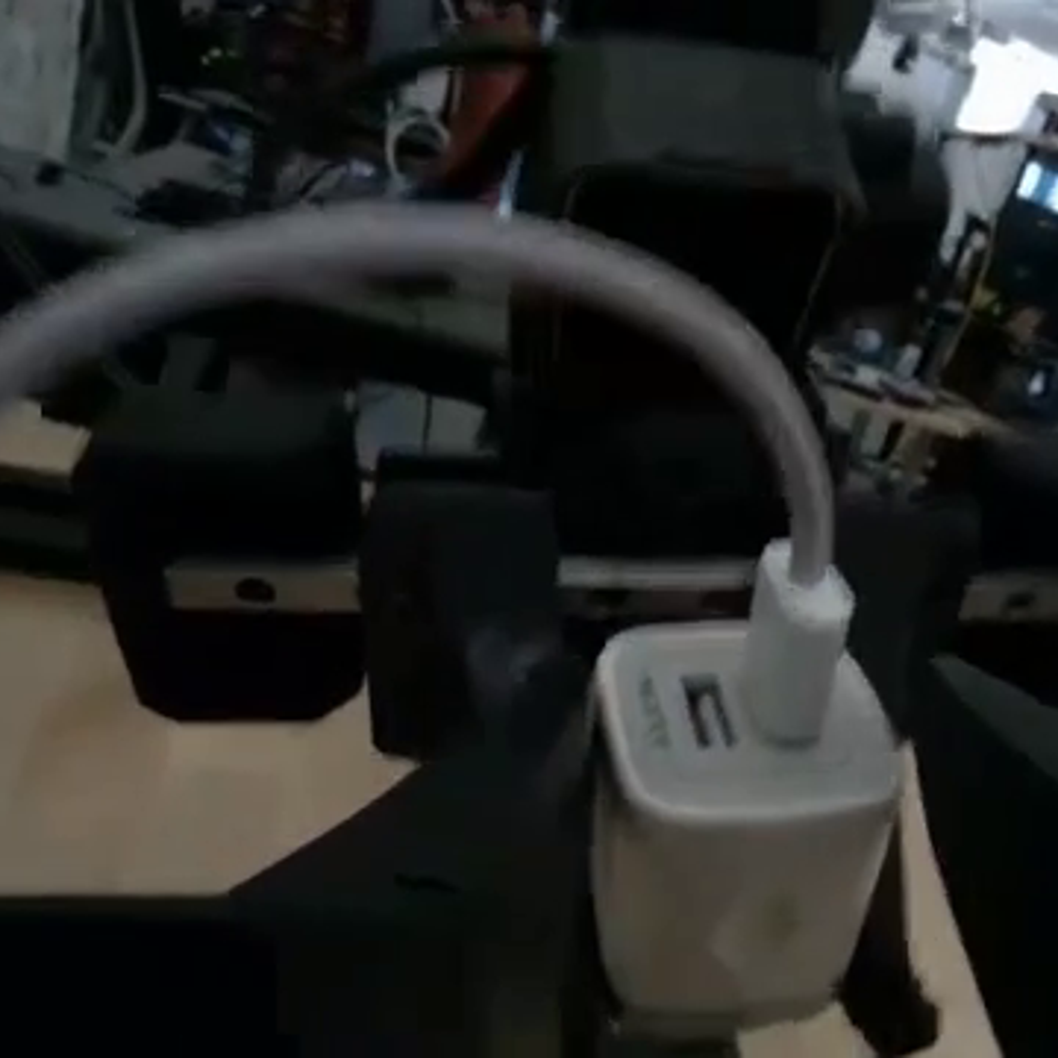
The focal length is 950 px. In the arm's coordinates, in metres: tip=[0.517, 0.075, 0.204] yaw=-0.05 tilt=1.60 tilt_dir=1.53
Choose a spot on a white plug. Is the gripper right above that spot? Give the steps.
White plug: pixel (747, 803)
Where the gripper would land: (748, 698)
Offset right in the image ≈ 0.001 m
Offset up in the image ≈ -0.013 m
Image right, in the arm's axes = (cos(yaw), sin(yaw)) = (cos(-0.05), sin(-0.05)) = (0.999, -0.050)
Image up, in the arm's axes = (-sin(yaw), cos(yaw)) = (0.050, 0.999)
Move = offset right · image right + offset up · image up = 0.001 · (0.999, -0.050) + (-0.013) · (0.050, 0.999) = (0.000, -0.013) m
New position = tip + move = (0.517, 0.075) + (0.000, -0.013) = (0.517, 0.062) m
Length of the move = √(0.000² + (-0.013)²) = 0.013 m
Lined up (within 0.02 m)? 0.013 < 0.02, so yes
